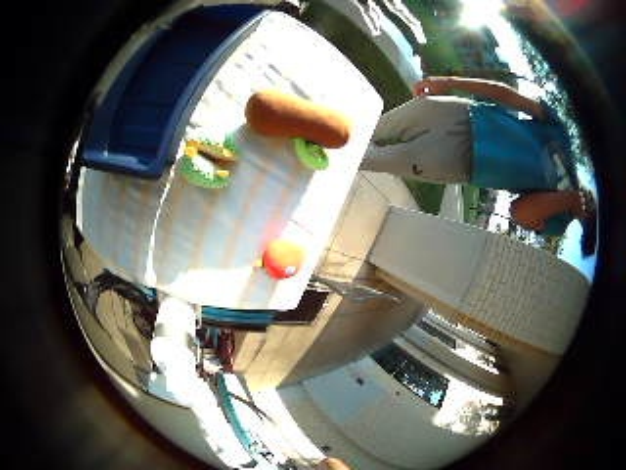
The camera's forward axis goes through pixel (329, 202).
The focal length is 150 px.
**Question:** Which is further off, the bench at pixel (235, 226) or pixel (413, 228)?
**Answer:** pixel (413, 228)

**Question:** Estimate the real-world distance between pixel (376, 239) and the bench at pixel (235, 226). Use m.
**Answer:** around 1.75 m

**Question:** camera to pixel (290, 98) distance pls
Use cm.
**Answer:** around 19 cm

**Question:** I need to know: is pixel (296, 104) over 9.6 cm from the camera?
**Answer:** yes

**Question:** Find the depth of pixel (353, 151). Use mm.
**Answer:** around 373 mm

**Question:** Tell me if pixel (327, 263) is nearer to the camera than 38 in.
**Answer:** no

